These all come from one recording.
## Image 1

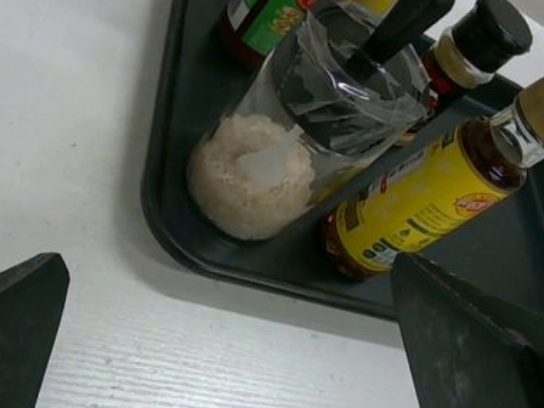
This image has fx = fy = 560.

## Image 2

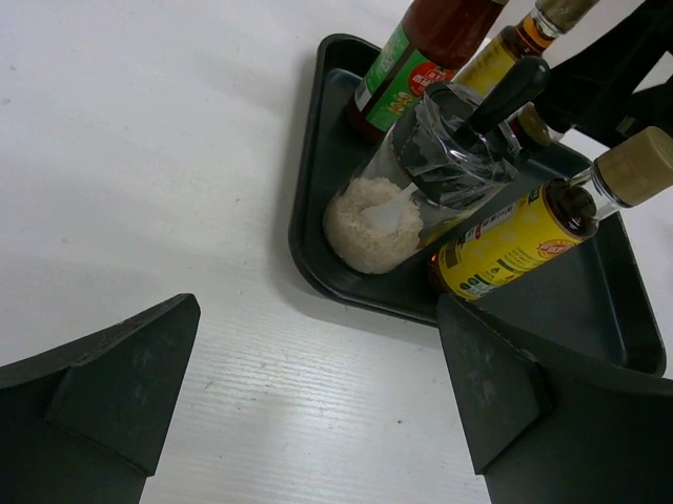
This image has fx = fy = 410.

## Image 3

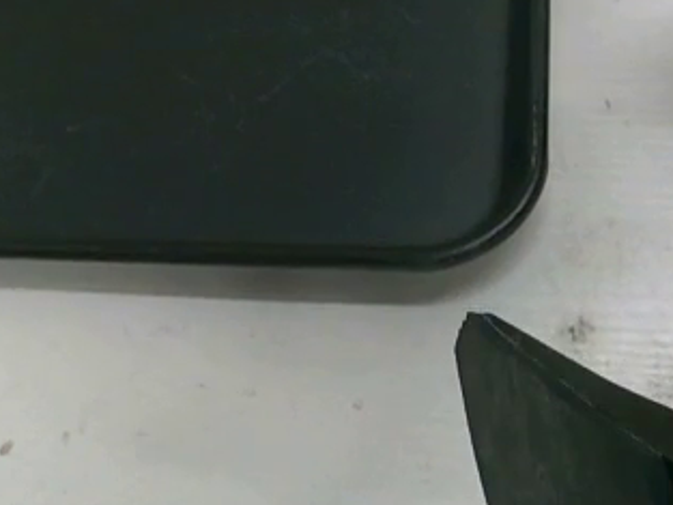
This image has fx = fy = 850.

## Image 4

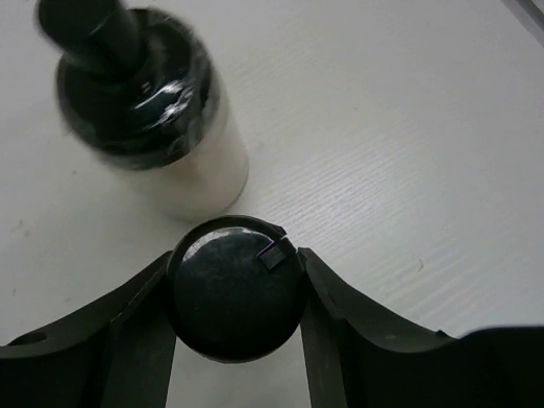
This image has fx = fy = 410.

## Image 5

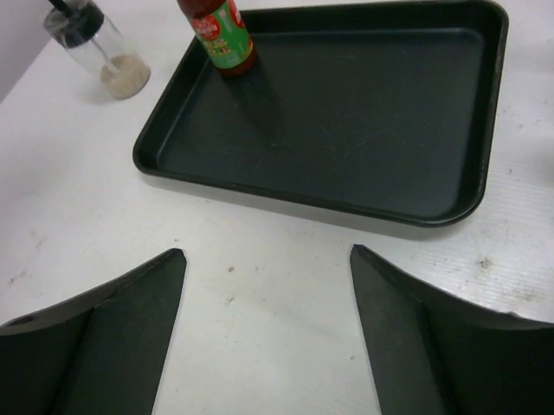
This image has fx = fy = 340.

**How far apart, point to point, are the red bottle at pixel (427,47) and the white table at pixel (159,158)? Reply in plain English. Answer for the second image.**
~17.8 centimeters

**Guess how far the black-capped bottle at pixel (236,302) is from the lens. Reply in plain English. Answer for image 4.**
11.2 centimeters.

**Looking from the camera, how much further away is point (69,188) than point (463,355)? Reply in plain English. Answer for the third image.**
Roughly 18.2 centimeters.

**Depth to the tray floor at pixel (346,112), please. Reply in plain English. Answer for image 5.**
About 33.5 centimeters.

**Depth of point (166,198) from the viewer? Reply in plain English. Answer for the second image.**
I'd say 23.1 centimeters.

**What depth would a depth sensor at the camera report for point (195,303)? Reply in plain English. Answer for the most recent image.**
Roughly 30.0 centimeters.

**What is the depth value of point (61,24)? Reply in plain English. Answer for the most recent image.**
Maybe 37.0 centimeters.

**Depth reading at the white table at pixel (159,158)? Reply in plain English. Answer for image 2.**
The white table at pixel (159,158) sits about 24.0 centimeters away.

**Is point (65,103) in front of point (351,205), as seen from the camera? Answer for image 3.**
No.

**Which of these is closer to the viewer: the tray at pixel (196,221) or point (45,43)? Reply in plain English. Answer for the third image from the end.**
That's the tray at pixel (196,221).

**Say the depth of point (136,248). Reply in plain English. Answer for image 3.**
About 29.2 centimeters.

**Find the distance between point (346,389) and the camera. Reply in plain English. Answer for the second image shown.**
Somewhere near 23.1 centimeters.

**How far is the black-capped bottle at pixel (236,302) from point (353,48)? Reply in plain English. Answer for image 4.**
Best guess: 20.8 centimeters.

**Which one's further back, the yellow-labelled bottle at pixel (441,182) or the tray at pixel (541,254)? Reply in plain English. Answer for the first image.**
The tray is further.

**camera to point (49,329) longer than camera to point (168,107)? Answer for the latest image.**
No.

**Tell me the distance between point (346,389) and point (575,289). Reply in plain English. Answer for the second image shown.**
That's roughly 25.6 centimeters.

